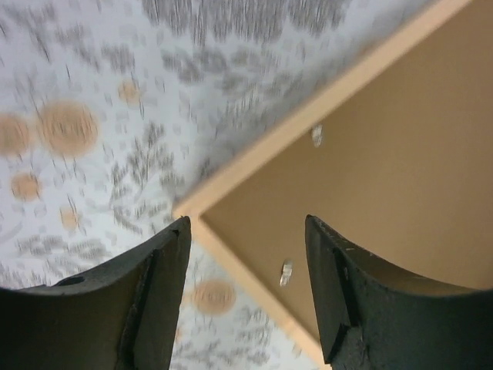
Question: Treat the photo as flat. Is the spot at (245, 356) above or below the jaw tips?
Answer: below

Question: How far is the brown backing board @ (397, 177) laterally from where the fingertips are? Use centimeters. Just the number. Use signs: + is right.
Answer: 13.3

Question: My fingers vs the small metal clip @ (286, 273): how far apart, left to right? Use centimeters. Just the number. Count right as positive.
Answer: 3.5

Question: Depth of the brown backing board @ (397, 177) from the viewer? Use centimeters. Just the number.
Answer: 26.8

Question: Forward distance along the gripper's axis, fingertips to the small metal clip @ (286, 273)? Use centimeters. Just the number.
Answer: 3.7

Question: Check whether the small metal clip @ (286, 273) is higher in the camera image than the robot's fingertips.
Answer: no

